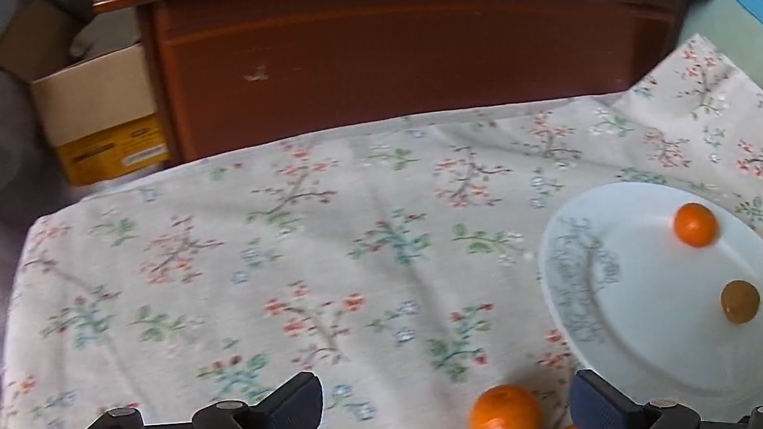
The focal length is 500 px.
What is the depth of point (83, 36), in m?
0.43
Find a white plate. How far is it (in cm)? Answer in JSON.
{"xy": [635, 304], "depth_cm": 28.7}
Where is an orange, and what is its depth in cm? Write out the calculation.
Location: (506, 414)
Opposite edges: (469, 418), (541, 418)
Span in the image = 541 - 469 = 72 px
Actual span ≈ 3.3 cm
Depth = focal length * actual span / span in the image = 500 * 3.3 / 72 = 22.9 cm
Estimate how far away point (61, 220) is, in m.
0.27
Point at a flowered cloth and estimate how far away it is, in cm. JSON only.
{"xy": [374, 259], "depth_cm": 29.1}
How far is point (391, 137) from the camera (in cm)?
35.6
